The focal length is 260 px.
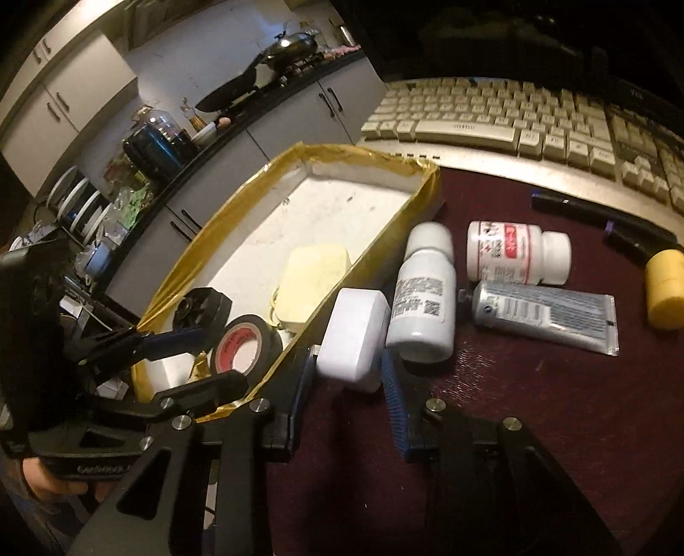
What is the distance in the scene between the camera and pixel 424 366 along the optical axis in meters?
0.135

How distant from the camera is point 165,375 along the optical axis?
218mm

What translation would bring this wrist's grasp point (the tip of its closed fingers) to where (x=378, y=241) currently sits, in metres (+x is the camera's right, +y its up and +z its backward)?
(0.019, 0.064, -0.017)

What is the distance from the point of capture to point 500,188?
0.574 ft

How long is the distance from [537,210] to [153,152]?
0.966m

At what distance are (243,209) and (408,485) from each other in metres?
0.285

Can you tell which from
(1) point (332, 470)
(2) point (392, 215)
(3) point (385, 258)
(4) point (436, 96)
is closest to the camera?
(1) point (332, 470)

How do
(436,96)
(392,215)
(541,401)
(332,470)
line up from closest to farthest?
1. (541,401)
2. (332,470)
3. (392,215)
4. (436,96)

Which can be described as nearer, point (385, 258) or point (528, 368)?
point (528, 368)

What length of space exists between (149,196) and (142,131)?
0.803 ft

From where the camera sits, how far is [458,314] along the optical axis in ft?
0.465

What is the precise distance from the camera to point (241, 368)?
0.607ft

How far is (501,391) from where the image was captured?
0.357 ft

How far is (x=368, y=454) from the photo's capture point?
121 millimetres

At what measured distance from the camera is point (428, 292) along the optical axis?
12.3cm

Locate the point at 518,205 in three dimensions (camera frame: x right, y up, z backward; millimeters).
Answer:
(132, 63, -160)

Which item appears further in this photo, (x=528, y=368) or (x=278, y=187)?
(x=278, y=187)

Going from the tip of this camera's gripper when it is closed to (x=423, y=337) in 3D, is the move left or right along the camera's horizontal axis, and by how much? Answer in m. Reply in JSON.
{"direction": "right", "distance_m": 0.035}

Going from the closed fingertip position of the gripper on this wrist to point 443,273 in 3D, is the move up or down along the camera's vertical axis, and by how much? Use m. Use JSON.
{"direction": "up", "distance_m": 0.045}

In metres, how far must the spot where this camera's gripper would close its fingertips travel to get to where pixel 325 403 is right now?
0.038

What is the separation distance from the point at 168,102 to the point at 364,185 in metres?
1.330

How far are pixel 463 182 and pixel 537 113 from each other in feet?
0.395

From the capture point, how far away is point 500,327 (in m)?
0.117

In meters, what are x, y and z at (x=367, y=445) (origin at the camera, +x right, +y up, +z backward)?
(0.013, -0.083, -0.124)

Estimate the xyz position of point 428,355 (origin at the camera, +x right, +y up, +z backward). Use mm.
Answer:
(41, -31, -120)

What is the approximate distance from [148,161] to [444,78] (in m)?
0.853
